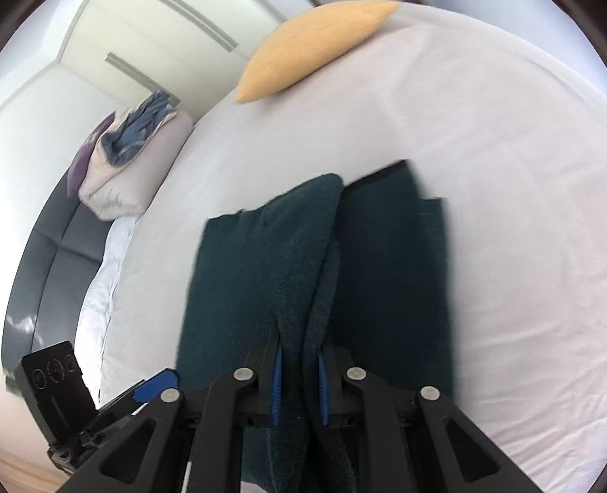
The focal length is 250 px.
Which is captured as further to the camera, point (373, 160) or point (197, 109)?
point (197, 109)

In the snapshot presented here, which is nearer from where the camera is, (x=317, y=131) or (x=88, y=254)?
(x=317, y=131)

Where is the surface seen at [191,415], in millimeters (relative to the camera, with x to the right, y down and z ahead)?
(-34, 51, 55)

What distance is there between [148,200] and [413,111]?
118.4 centimetres

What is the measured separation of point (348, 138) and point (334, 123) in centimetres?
5.5

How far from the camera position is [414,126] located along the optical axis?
212 mm

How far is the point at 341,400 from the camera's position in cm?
6.4

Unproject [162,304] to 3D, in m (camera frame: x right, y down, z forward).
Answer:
(-0.283, 0.113, 0.423)

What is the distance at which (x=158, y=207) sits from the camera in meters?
0.829

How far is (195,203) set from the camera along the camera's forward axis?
1.721 ft

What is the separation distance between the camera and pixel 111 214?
3.666ft

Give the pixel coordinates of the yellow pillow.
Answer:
[314, 44]

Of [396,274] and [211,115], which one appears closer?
[396,274]

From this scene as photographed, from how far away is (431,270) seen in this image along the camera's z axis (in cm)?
14.0

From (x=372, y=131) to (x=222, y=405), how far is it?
0.280m

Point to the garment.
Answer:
(258,267)

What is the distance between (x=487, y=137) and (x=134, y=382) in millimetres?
732

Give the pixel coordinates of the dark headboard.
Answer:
[47,259]

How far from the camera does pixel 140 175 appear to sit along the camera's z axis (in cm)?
96.2

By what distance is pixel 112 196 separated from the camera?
95.5 centimetres
